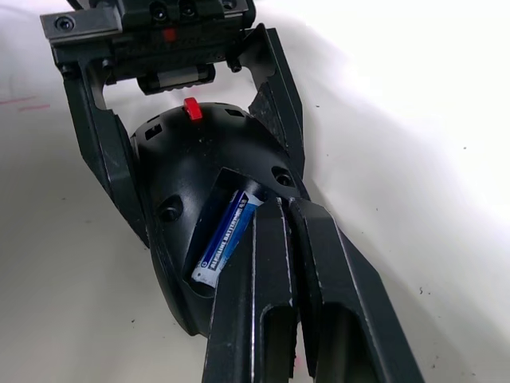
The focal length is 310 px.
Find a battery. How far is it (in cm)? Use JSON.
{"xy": [225, 235], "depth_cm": 9.9}
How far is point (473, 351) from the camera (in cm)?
10.2
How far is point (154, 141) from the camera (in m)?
0.123
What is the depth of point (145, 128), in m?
0.133
